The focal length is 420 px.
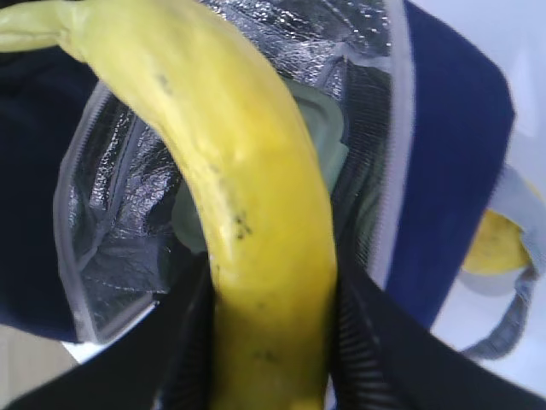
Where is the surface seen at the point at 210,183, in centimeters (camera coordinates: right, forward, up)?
(-1.4, 9.2, 0.1)

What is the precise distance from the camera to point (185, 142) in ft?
0.305

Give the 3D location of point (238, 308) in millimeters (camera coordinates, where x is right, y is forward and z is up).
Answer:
(-8, 93, -26)

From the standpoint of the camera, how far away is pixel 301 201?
97mm

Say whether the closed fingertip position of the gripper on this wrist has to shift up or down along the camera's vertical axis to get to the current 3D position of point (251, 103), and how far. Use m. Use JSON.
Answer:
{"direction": "up", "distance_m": 0.045}

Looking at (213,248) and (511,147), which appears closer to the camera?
(213,248)

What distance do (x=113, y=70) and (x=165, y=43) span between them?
1.4 cm

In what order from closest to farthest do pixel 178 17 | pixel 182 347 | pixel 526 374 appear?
pixel 182 347 → pixel 178 17 → pixel 526 374

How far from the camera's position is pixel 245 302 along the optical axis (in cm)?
9.2

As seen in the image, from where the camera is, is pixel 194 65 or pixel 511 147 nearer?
pixel 194 65

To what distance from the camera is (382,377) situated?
6.4 centimetres

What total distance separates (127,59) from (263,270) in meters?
0.056

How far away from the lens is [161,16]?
3.62 inches

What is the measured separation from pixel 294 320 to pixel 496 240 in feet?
0.678

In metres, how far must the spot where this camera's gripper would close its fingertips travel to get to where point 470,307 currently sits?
0.243

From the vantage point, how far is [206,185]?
0.093m

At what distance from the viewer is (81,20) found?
9.9 centimetres

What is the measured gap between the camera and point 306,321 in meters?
0.096

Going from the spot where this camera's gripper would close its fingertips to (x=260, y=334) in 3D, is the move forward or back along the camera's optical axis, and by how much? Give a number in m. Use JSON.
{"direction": "back", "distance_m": 0.029}

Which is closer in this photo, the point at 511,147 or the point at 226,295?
the point at 226,295

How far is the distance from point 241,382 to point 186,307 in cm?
2.3

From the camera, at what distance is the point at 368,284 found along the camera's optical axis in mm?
95

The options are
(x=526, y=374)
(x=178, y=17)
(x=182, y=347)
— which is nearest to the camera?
(x=182, y=347)

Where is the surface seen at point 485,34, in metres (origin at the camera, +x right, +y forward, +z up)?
(0.163, 0.328, 0.120)

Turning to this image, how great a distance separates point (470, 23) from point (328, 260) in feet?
1.015

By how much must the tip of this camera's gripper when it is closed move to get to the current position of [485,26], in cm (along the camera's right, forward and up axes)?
(16.5, 20.8, 15.2)
